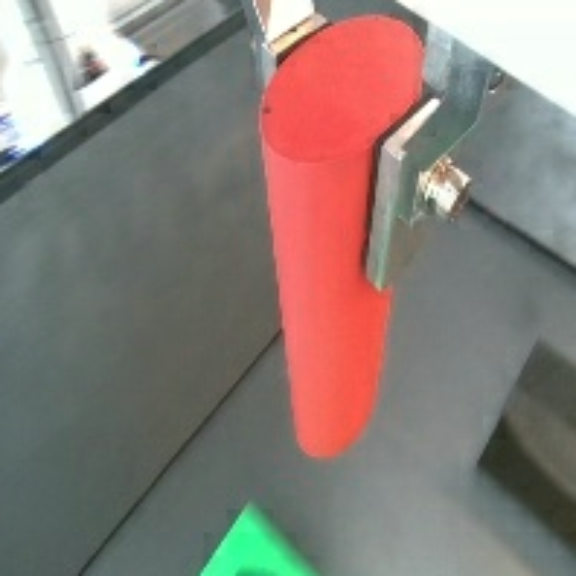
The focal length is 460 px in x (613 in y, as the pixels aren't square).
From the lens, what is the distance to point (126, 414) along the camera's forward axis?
0.39m

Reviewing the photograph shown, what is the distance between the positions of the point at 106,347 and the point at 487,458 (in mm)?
330

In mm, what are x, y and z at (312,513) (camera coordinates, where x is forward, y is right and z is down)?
(388, 22, 146)

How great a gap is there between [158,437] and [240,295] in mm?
124

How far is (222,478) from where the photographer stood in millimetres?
407

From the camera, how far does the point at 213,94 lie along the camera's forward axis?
1.436ft

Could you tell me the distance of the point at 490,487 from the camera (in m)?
0.39

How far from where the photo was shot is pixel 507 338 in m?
0.46

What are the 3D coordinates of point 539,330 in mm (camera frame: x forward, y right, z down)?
(466, 266, 33)

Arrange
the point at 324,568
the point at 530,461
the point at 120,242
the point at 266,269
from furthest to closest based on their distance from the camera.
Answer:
the point at 266,269 > the point at 120,242 > the point at 324,568 > the point at 530,461

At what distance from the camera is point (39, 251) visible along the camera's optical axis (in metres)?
0.36

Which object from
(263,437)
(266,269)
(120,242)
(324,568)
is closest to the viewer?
(324,568)

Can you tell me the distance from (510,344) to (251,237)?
0.915 feet

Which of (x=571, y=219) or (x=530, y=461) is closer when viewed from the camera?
(x=530, y=461)

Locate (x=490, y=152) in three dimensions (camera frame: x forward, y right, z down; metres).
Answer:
(0.543, 0.246, -0.124)

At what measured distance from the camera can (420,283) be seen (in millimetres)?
504

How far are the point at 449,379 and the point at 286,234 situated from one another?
1.160ft

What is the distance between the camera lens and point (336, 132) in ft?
0.39

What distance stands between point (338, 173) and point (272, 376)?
1.152 feet

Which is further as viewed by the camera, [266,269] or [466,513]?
[266,269]

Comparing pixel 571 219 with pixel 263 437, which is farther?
pixel 571 219

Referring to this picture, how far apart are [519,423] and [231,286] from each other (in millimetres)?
288

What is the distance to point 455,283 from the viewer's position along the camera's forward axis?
50.2cm
